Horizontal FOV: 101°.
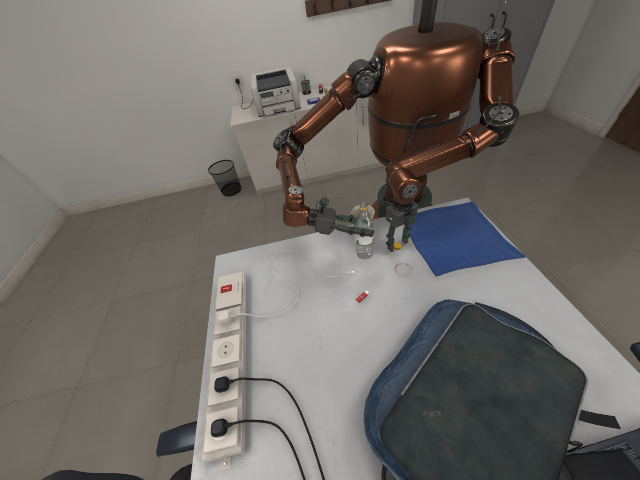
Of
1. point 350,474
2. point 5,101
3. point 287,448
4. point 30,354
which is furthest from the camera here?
point 5,101

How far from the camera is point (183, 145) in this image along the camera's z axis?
2.62 metres

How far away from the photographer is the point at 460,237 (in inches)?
40.12

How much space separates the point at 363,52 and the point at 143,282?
269.9cm

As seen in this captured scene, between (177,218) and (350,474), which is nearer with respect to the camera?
(350,474)

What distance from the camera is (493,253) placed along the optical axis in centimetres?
95.0

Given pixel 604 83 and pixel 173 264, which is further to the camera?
pixel 604 83

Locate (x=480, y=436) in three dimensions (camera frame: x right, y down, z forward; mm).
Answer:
(313, 383, 514)

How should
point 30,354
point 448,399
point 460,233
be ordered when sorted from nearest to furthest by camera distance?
point 448,399 < point 460,233 < point 30,354

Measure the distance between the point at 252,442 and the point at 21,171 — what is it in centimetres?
344.3

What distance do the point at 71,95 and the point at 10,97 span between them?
43.5 centimetres

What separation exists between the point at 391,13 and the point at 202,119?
1881 mm

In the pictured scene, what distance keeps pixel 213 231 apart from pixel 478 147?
216.5 cm

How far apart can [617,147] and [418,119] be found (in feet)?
9.38

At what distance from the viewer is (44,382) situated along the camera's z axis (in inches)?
64.35

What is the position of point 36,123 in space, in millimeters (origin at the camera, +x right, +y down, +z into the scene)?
(-2432, -1000, 2264)

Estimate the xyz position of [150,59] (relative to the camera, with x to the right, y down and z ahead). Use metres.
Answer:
(-1.354, -1.442, 2.109)

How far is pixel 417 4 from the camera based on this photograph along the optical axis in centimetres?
213.4

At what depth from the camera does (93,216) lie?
282.6cm

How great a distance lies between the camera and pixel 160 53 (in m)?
2.09

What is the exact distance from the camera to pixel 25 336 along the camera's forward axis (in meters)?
1.89

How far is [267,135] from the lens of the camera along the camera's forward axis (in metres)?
2.27

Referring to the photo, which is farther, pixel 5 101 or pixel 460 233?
pixel 5 101
